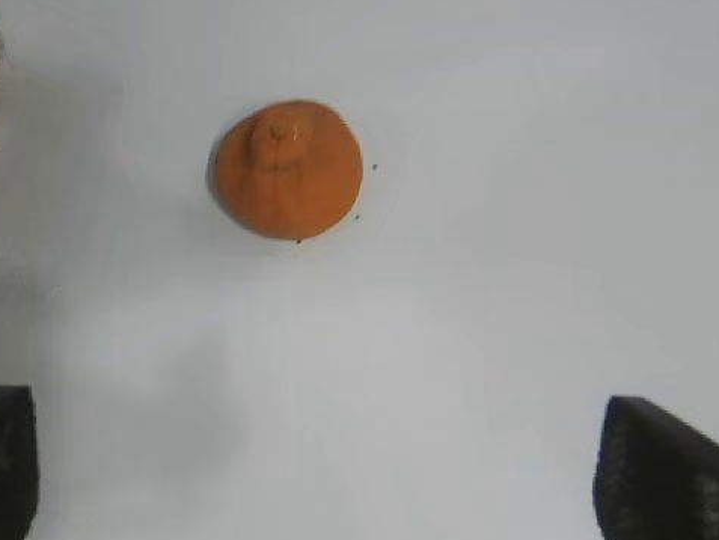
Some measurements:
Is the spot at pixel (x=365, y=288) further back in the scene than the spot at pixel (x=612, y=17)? nope
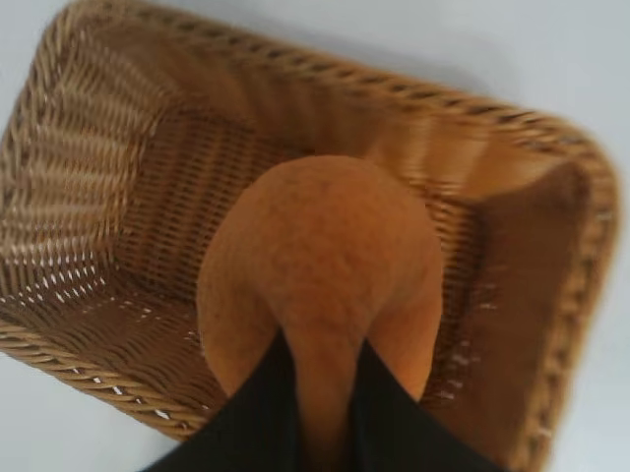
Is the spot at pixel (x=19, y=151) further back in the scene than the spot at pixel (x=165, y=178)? nope
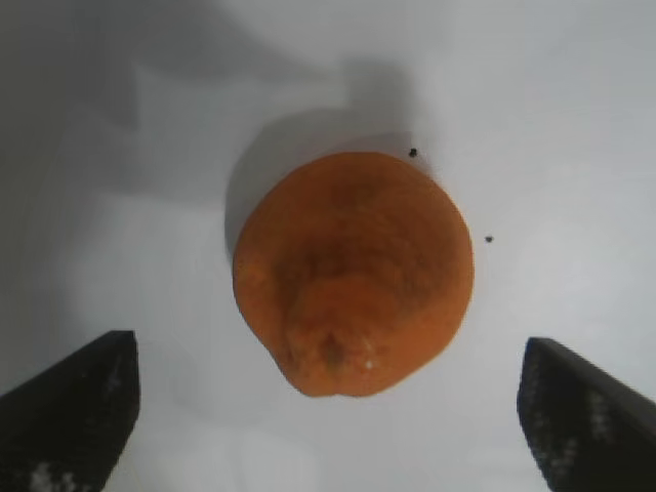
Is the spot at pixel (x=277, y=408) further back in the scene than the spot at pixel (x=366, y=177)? yep
